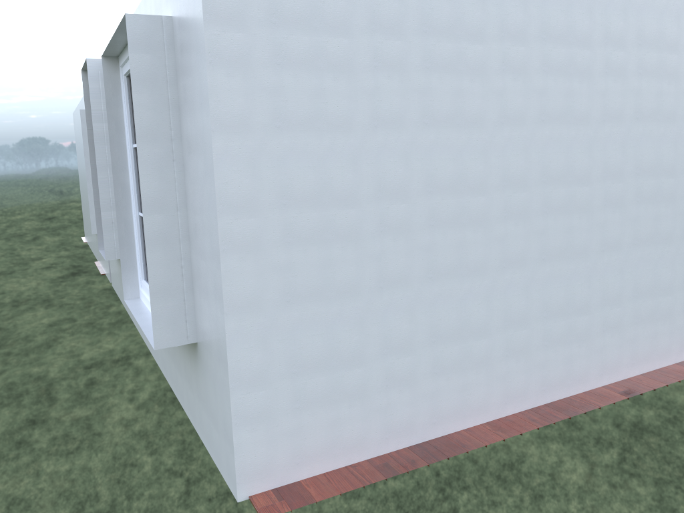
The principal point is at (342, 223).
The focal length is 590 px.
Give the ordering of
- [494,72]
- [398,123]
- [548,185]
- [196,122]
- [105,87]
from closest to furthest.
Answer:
[196,122] < [398,123] < [494,72] < [548,185] < [105,87]

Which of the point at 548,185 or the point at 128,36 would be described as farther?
the point at 548,185

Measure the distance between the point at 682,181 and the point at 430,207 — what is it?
7.86ft

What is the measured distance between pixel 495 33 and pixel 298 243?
5.98 feet

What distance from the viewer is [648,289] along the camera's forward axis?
4574 mm

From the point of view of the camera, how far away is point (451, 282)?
3.71 metres

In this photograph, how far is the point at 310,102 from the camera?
317cm

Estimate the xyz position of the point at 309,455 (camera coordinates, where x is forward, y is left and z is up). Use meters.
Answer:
(3.36, 0.18, -1.32)

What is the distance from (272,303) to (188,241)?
80cm

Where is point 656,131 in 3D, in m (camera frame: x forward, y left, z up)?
(4.45, -2.37, 0.69)

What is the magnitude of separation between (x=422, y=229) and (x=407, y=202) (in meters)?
0.20

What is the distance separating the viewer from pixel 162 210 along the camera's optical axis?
3.55 metres

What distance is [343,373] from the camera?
3410mm

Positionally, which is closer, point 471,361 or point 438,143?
point 438,143

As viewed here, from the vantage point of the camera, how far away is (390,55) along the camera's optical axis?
3364mm

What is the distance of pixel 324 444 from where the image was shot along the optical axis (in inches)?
134

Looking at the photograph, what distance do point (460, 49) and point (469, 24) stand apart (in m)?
0.17

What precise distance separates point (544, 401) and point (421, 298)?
136 centimetres

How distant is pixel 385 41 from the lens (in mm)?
3341

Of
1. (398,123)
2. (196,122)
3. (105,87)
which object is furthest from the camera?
(105,87)

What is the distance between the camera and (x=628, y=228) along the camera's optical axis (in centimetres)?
441

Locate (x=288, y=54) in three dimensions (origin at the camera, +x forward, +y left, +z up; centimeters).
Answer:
(309, 28, 88)

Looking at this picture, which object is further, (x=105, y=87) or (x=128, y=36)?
(x=105, y=87)
